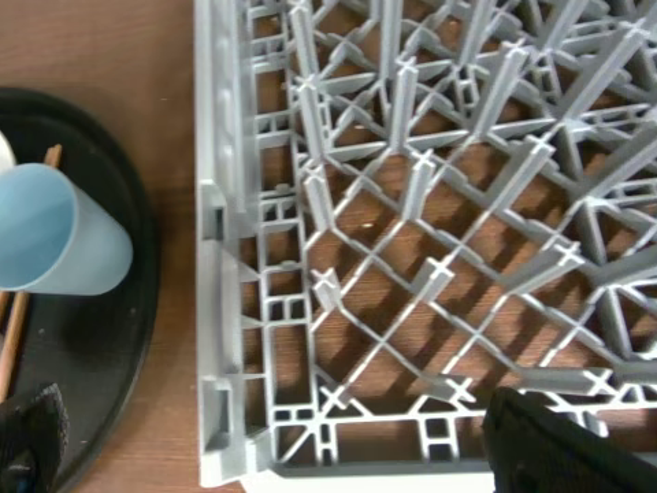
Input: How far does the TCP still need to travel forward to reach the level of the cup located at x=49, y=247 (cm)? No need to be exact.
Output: 21 cm in the pointing direction.
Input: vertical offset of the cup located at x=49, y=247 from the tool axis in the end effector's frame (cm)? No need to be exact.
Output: You'd move 6 cm down.
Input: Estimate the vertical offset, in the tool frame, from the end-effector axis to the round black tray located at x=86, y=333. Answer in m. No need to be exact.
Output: Move 0.12 m down.
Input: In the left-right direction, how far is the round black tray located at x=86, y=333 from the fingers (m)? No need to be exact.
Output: My estimate is 0.14 m left.
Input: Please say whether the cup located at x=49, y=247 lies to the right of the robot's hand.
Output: Nope.
